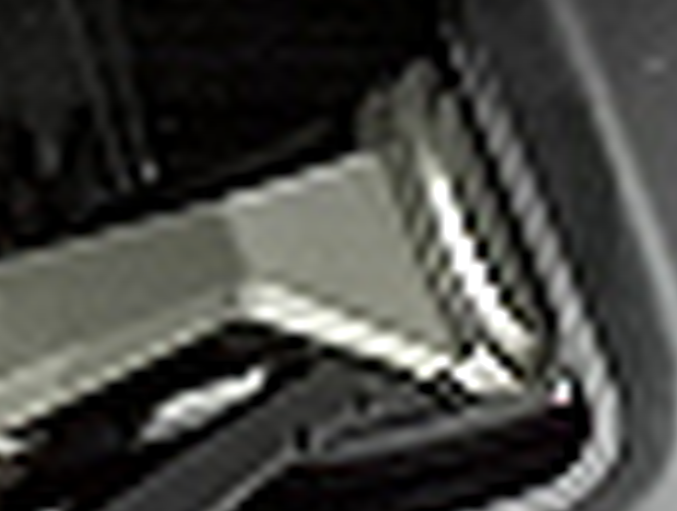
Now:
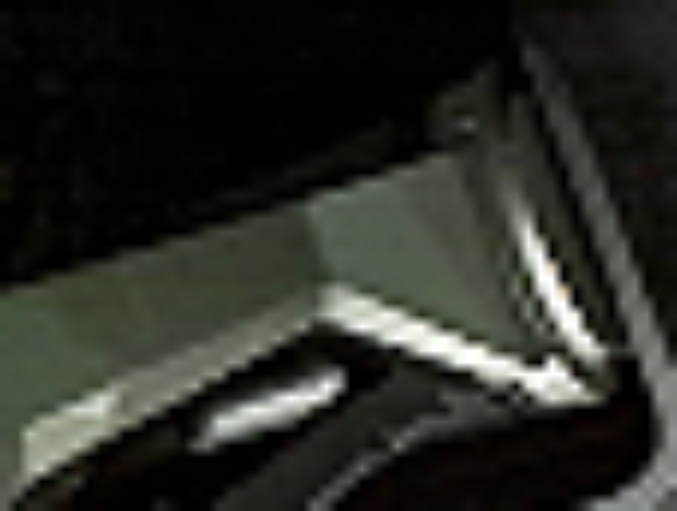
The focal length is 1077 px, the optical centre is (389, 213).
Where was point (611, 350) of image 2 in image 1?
[539, 339]
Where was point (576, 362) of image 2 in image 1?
[504, 353]
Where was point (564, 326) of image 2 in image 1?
[493, 322]
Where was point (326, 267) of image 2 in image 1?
[244, 265]
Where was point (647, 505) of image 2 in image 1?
[577, 493]
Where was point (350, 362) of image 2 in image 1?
[275, 360]
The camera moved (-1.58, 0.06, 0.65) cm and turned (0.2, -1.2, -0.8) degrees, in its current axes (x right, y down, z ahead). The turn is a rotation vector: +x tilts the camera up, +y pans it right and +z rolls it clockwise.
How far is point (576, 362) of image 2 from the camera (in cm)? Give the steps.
Match in image 1: (504, 353)
Lens distortion: small
Corrected for the turn = (504, 353) rotated by (-0.2, 1.2, 0.8) degrees = (525, 359)
Disparity in x = 525 − 576 = -51 px
Pixels from centre = 525 − 389 = 136 px
Depth = (focal length × move right − pixels from centre × move ahead) ÷ disparity = (1077 × (-1.58) − 136 × 0.65) ÷ (-51) = (-1701.66 − 88.4) ÷ (-51) = -1790.06 ÷ (-51) = 35.1 cm
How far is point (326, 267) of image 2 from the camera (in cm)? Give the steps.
Match in image 1: (244, 265)
Lens distortion: small
Corrected for the turn = (244, 265) rotated by (-0.2, 1.2, 0.8) degrees = (266, 267)
Disparity in x = 266 − 326 = -60 px
Pixels from centre = 266 − 389 = -123 px
Depth = (focal length × move right − pixels from centre × move ahead) ÷ disparity = (1077 × (-1.58) − (-123) × 0.65) ÷ (-60) = (-1701.66 − (-79.95)) ÷ (-60) = -1621.71 ÷ (-60) = 27.0 cm
